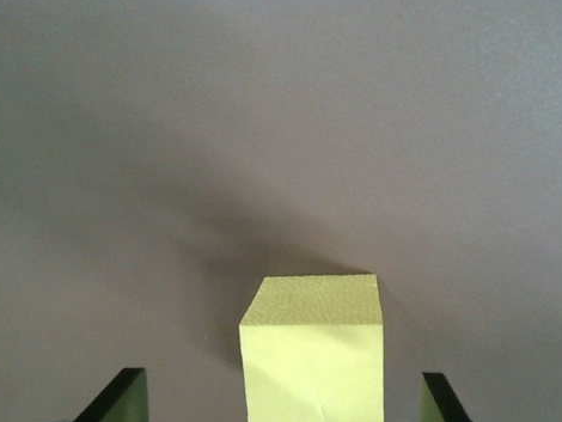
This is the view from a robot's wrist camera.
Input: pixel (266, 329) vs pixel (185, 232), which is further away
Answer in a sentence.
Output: Of pixel (266, 329) and pixel (185, 232), the one with the larger depth is pixel (185, 232).
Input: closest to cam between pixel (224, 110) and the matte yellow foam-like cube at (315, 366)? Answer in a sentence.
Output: Comparing pixel (224, 110) and the matte yellow foam-like cube at (315, 366), the smaller distance from the camera belongs to the matte yellow foam-like cube at (315, 366).
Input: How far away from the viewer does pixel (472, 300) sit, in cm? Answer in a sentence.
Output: The depth of pixel (472, 300) is 23.6 cm.
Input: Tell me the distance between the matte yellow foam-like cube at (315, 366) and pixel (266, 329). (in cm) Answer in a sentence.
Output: The real-world distance between the matte yellow foam-like cube at (315, 366) and pixel (266, 329) is approximately 2.6 cm.
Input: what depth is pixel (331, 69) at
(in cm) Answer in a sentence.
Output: From the viewpoint of this photo, pixel (331, 69) is 21.2 cm away.
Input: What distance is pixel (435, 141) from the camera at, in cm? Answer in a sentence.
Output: The distance from the camera to pixel (435, 141) is 21.4 cm.
